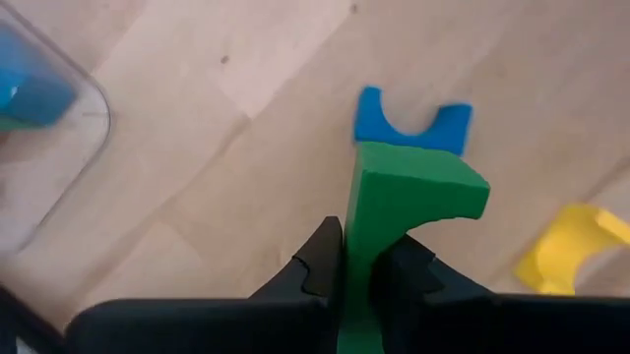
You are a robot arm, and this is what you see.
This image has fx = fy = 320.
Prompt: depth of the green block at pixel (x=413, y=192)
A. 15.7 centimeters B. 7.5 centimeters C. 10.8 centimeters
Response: B.

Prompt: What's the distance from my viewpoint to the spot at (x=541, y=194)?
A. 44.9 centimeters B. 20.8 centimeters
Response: B.

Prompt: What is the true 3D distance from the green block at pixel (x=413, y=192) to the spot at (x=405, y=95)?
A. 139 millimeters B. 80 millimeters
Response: A.

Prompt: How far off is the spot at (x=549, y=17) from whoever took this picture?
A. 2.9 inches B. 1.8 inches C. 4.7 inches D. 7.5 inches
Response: D.

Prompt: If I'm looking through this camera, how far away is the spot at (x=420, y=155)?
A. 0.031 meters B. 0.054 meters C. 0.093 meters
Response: C.

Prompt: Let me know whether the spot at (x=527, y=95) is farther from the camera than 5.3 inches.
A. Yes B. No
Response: A.

